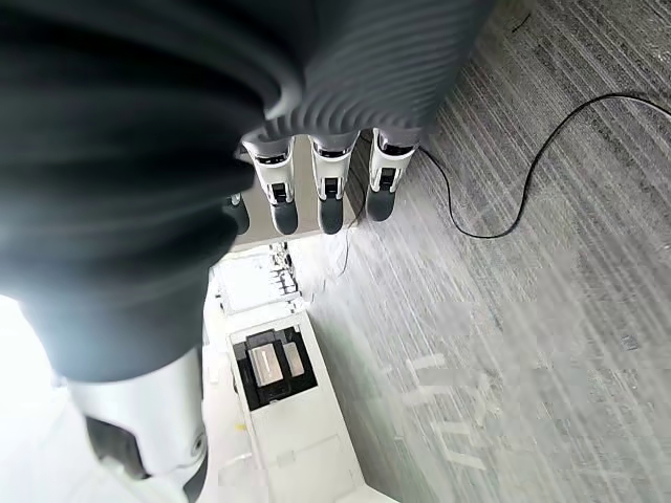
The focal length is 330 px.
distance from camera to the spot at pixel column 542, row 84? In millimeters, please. I'd say 673 millimeters.
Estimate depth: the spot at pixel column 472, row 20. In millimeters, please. About 69 millimeters.
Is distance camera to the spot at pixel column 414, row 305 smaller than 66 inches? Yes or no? yes
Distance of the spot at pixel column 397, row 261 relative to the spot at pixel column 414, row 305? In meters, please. Roughly 0.188 meters in a straight line.
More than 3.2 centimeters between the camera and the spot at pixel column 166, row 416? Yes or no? yes
